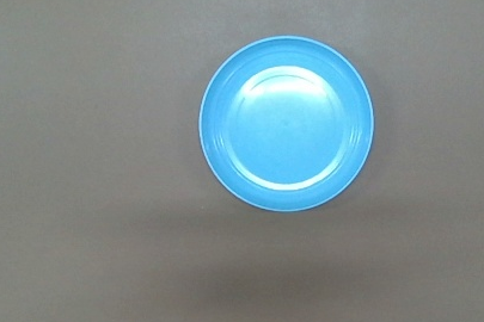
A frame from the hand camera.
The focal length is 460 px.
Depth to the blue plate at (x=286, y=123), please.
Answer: about 0.542m
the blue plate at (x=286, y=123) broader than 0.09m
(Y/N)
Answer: Y
